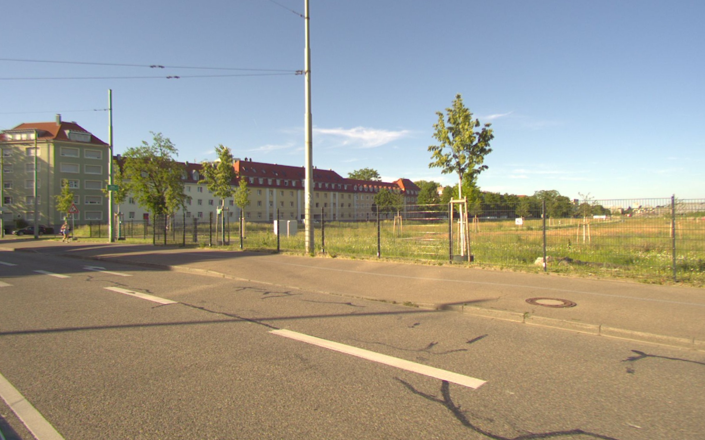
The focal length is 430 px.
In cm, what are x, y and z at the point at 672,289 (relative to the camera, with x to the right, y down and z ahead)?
(621, 131, 869)

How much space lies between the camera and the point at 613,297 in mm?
7959

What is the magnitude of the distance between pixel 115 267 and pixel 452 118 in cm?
1317

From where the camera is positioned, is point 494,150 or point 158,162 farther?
point 158,162

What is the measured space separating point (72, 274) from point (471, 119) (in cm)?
1323

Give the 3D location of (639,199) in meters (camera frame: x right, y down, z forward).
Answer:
(6.17, -0.43, 9.55)

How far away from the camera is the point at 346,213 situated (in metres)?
14.9

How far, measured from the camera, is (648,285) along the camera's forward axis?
361 inches

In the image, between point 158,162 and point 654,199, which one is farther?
point 158,162

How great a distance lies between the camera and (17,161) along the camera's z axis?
76453mm

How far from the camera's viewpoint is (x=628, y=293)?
8.29m

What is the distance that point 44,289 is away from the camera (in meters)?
9.52

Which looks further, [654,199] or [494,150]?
[494,150]

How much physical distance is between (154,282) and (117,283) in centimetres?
86

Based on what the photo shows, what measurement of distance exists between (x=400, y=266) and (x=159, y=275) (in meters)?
7.25

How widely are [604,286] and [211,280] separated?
9.27 m

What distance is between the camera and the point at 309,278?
36.9ft

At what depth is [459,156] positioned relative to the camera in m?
14.3

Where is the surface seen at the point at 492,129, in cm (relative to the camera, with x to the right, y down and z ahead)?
(456, -288, 1421)

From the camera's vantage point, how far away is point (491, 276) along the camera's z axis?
34.8 ft

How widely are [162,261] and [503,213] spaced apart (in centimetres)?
1197

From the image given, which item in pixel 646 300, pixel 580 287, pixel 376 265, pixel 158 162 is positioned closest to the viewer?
pixel 646 300

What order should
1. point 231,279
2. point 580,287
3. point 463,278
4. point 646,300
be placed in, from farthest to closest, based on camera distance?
point 231,279 → point 463,278 → point 580,287 → point 646,300
